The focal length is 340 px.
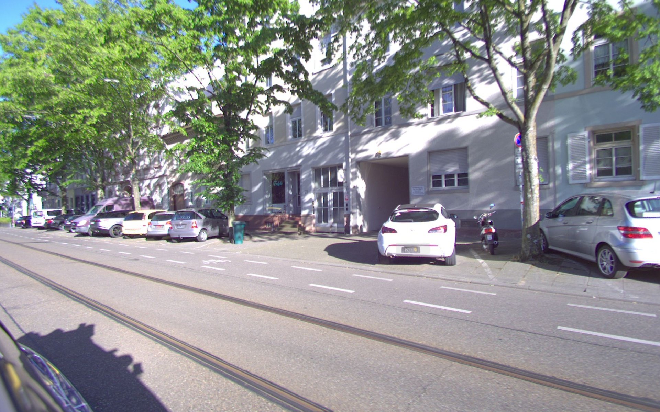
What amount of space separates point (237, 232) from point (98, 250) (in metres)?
6.10

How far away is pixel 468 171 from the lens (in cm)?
1327

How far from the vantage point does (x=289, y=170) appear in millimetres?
19551

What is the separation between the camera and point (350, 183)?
16.7m

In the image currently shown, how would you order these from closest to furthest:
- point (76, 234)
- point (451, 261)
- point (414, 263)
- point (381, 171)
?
point (451, 261) < point (414, 263) < point (381, 171) < point (76, 234)

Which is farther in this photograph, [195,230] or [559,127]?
[195,230]

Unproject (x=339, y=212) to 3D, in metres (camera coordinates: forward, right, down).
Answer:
(20.54, 0.88, 0.44)

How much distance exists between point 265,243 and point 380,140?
6878mm

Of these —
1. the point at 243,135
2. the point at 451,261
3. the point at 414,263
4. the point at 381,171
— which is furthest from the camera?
the point at 381,171

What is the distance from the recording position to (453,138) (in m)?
13.5

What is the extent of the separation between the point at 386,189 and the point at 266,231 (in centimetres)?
757

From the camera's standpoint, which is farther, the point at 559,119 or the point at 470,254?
the point at 559,119

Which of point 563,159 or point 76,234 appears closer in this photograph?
point 563,159

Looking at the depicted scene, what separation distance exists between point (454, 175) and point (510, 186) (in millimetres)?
2148

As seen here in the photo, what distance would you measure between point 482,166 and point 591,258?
6228 mm

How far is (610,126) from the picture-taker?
1047 centimetres

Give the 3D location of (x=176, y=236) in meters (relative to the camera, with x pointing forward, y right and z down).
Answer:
(15.73, -6.79, 1.42)

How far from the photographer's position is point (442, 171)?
1396 cm

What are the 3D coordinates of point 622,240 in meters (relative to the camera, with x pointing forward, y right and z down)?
(6.11, 5.30, 0.63)

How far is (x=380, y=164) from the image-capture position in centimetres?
1794

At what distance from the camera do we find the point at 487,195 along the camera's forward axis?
41.9 feet

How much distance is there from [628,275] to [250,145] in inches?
758

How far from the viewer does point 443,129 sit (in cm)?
1375
